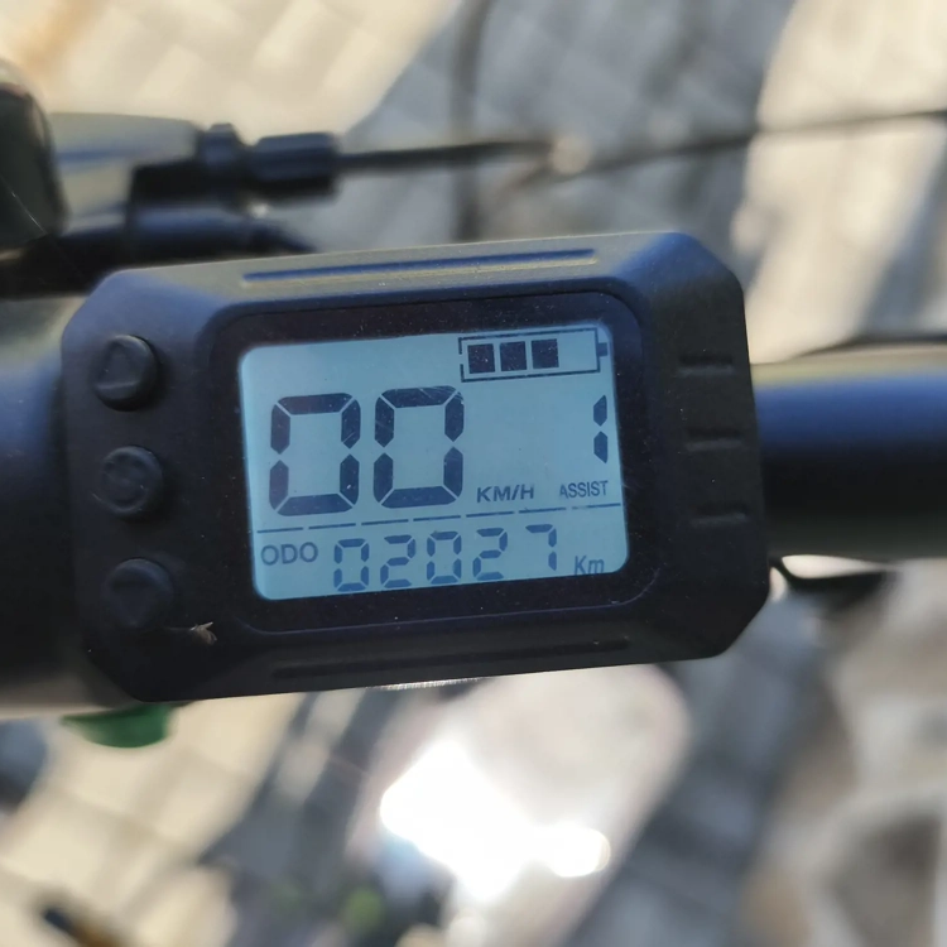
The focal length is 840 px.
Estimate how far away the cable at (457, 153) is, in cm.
15.9
